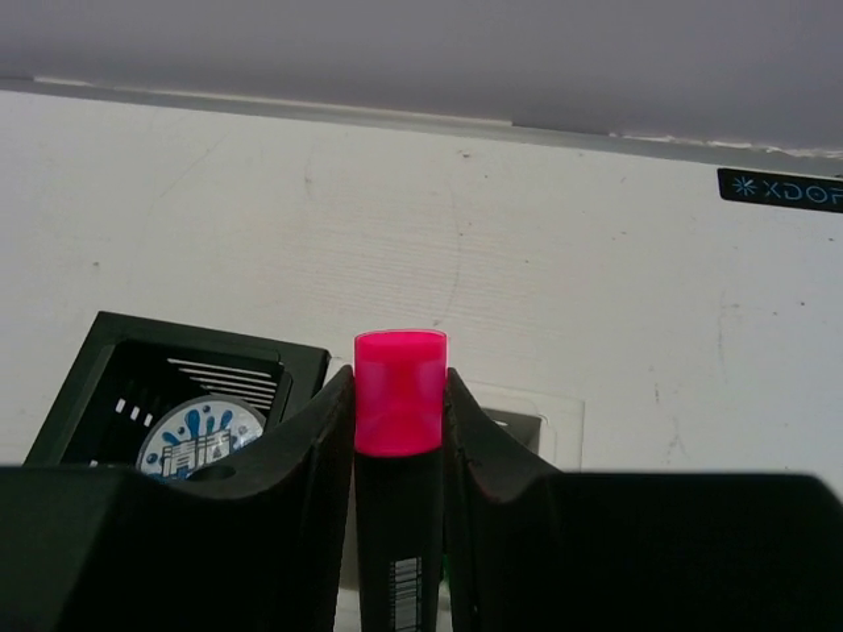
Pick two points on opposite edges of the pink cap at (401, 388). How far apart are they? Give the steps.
True span: about 3.3 cm
Endpoints: (401, 331), (401, 456)
Span in the image = 456 - 331 = 125 px
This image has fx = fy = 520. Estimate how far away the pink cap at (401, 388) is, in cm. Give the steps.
Distance = focal length * true span / span in the image = 520 * 3.3 / 125 = 13.7 cm
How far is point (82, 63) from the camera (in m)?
0.49
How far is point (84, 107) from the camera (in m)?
0.47
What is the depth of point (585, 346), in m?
0.36
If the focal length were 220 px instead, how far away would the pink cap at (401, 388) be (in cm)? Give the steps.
Distance = focal length * true span / span in the image = 220 * 3.3 / 125 = 5.8 cm
